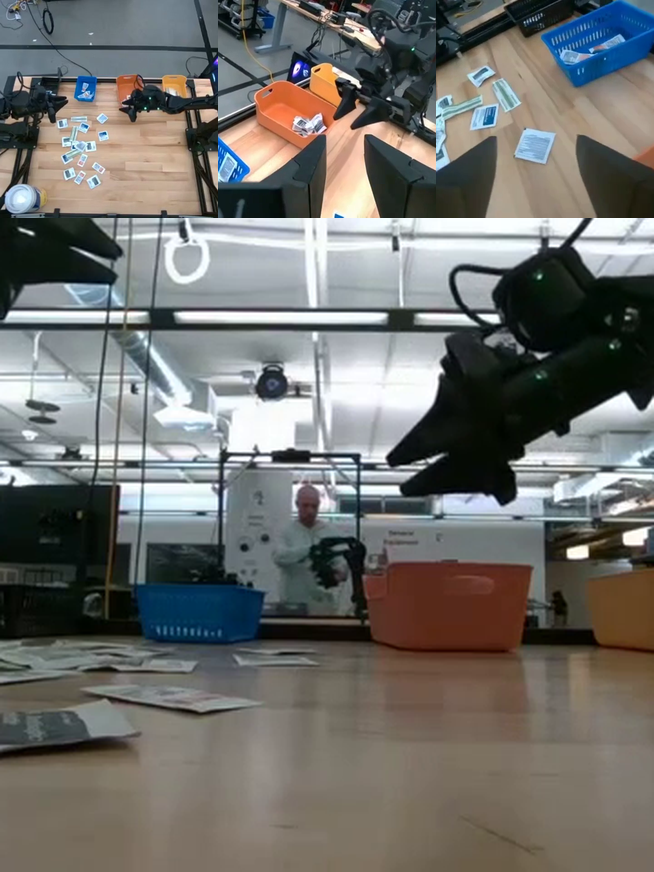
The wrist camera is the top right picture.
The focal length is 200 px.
Viewed through the wrist-mounted camera, the lone white packet at 534,145 is displaced vertically from the gripper's boresight by 9.0 cm down.
